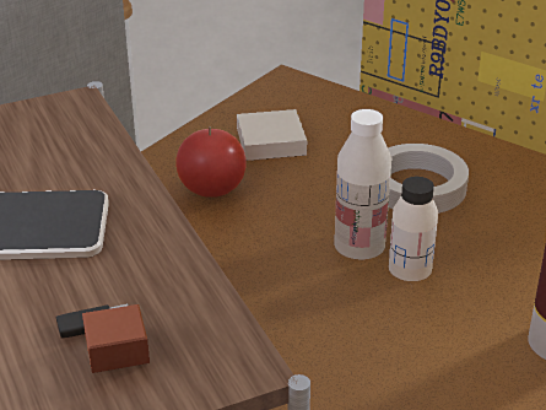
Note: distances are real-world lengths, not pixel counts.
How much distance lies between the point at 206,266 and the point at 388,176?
36.1 cm

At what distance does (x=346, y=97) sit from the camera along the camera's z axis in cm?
135.2

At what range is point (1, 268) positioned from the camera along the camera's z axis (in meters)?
0.712

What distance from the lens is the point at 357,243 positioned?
1061 mm

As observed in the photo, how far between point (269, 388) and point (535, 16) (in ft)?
3.096

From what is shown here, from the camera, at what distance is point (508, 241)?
3.601 ft

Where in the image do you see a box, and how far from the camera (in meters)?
(271, 134), 1.235 meters

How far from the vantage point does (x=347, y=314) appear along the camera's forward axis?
100.1 centimetres

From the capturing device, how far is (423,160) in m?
1.205

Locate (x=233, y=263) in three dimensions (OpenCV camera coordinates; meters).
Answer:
(-0.040, 0.059, 1.068)

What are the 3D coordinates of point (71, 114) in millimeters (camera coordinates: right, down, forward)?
(-168, -75, 884)

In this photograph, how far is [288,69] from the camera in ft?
4.647

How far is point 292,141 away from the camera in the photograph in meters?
1.223
